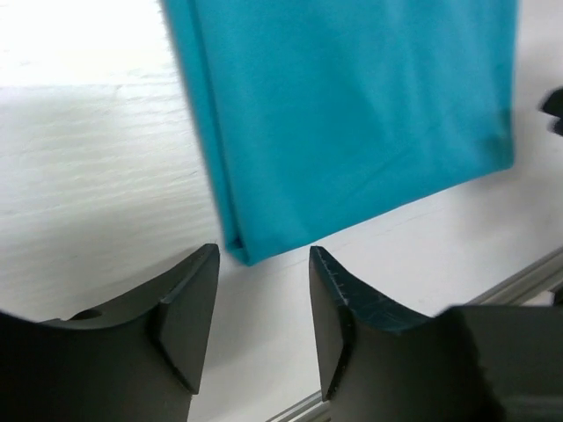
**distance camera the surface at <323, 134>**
approx. 180 millimeters

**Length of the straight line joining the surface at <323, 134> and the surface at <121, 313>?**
approx. 135 millimeters

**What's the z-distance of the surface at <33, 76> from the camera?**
approx. 119 millimeters

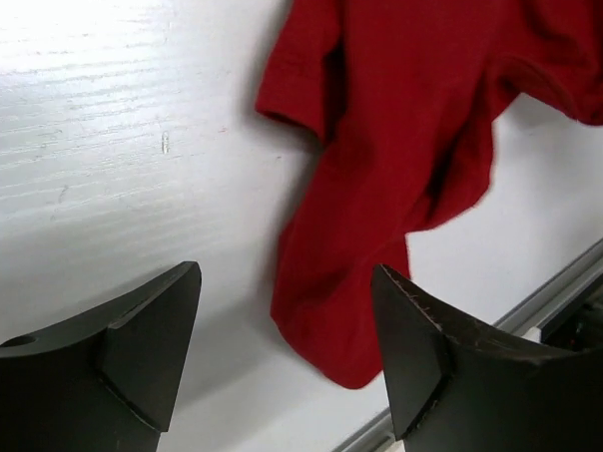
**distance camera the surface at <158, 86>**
approx. 146 millimeters

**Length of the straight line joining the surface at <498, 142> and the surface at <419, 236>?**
approx. 105 millimeters

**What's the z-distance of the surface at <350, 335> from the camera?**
approx. 195 millimeters

